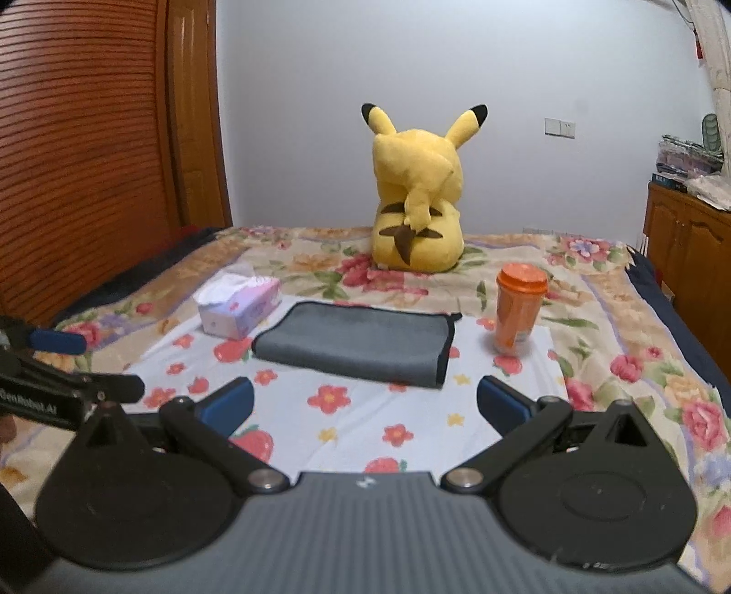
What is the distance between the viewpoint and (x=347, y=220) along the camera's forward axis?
6.323ft

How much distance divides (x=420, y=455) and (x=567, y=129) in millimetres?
1747

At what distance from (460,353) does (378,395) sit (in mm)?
157

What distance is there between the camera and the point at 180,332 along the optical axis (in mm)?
573

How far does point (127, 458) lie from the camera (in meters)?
0.05

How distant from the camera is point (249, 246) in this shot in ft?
3.35

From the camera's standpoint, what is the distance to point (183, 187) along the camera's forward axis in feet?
3.23

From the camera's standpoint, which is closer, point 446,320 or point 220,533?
point 220,533

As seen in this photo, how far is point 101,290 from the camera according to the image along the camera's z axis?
668 millimetres

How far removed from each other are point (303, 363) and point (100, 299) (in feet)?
1.93

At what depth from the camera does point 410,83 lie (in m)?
1.47

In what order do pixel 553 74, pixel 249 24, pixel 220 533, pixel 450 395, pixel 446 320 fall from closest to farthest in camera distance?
1. pixel 220 533
2. pixel 450 395
3. pixel 446 320
4. pixel 553 74
5. pixel 249 24

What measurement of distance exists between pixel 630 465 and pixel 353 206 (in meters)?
1.92

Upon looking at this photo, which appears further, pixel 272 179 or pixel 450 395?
pixel 272 179

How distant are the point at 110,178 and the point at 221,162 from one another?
50.67 inches

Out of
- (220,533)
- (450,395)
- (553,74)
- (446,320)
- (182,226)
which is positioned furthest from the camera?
(553,74)

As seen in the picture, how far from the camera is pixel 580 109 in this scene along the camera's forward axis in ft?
4.19

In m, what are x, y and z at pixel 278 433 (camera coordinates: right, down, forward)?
(-0.109, 0.162, 0.379)

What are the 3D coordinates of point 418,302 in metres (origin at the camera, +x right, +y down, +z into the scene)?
(0.106, 0.005, 0.712)

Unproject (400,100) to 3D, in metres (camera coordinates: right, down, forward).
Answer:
(0.170, -1.037, 1.533)

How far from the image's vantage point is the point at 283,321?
59.8 centimetres

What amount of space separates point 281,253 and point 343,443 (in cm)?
74.7
